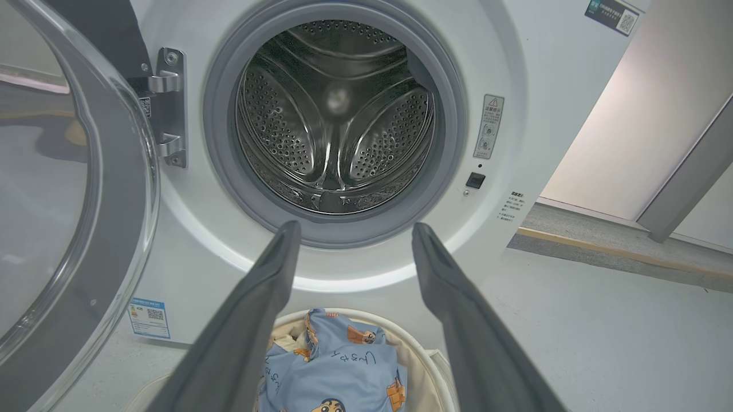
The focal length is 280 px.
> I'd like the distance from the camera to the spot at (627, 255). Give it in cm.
Approximately 141.9cm.
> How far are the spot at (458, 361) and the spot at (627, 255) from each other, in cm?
That's roughly 191.5cm.
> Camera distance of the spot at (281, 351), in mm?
About 415mm from the camera.
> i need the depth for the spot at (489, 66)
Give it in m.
Looks like 0.336m.
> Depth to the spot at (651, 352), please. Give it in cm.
About 92.1cm.
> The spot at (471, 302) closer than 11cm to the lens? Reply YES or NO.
YES
